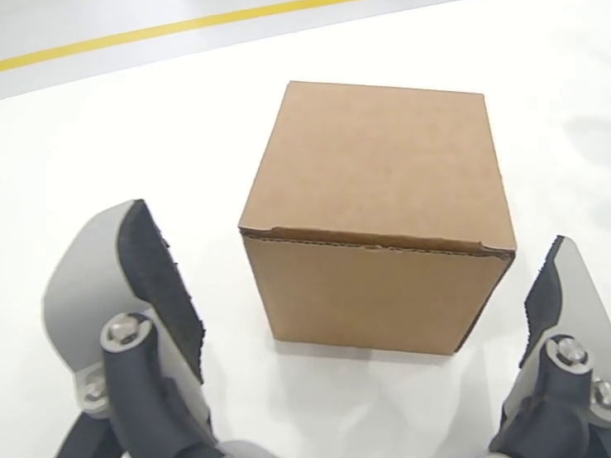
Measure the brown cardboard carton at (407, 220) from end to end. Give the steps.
Actual size ≈ 7.9 cm
Edges: (245, 208), (511, 228)
Size in the image = sqrt((511 - 245)^2 + (228 - 208)^2) = 267 px
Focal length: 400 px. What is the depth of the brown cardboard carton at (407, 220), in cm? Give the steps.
Depth = focal length * actual size / size in the image = 400 * 7.9 / 267 = 11.8 cm
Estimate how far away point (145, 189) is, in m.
0.235
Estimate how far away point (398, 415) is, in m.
0.158
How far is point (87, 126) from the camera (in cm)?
27.4
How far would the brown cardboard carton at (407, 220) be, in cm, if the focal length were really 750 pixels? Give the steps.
Depth = focal length * actual size / size in the image = 750 * 7.9 / 267 = 22.2 cm
